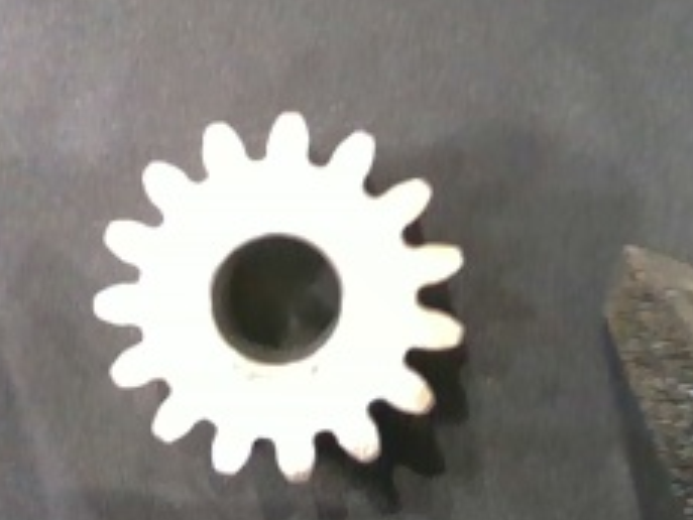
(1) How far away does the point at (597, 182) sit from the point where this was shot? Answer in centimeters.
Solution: 13.9 centimeters
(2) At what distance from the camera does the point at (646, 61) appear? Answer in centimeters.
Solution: 14.0 centimeters
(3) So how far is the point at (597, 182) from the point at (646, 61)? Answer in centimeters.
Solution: 1.7 centimeters
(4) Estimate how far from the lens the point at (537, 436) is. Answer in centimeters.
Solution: 13.9 centimeters
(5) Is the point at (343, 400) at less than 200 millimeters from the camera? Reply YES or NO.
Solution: YES
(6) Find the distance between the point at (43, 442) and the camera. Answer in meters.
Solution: 0.136 meters
